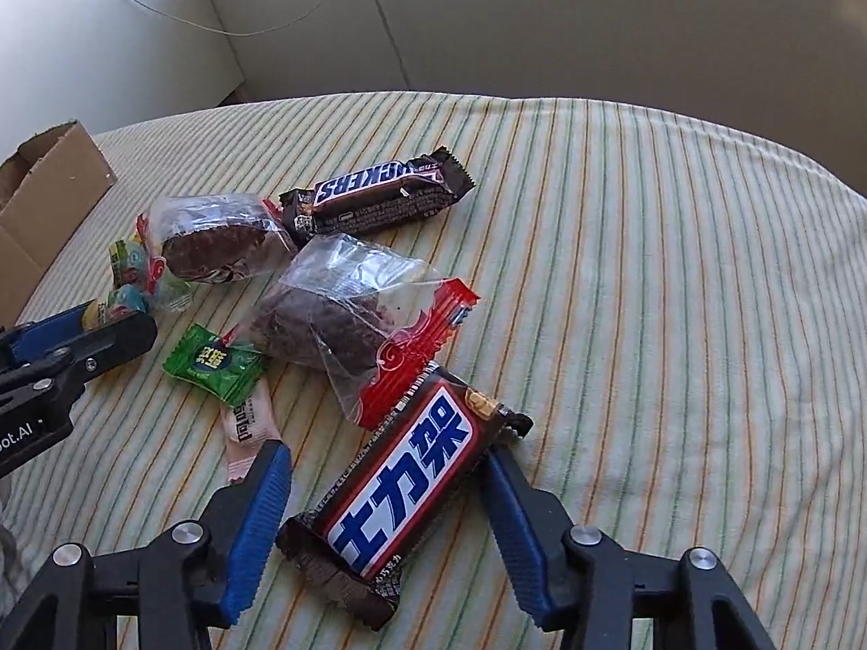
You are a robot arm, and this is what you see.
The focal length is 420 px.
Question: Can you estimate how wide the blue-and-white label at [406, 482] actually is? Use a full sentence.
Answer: To grasp the blue-and-white label at [406, 482], the gripper must open about 1.6 centimetres.

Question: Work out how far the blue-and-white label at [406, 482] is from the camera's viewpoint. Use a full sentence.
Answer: The camera is separated from the blue-and-white label at [406, 482] by 10.5 centimetres.

